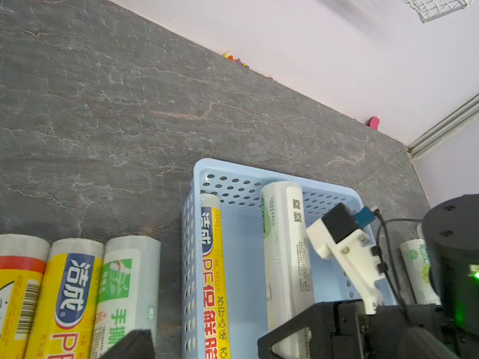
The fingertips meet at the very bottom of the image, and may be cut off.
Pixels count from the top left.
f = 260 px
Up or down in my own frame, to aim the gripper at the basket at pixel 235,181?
down
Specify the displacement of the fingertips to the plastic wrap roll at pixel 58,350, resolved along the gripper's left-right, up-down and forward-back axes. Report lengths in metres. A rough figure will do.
left by 0.15, down by 0.09 and forward by 0.06
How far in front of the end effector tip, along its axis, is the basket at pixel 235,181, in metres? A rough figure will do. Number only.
0.22
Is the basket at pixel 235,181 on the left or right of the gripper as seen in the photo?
left
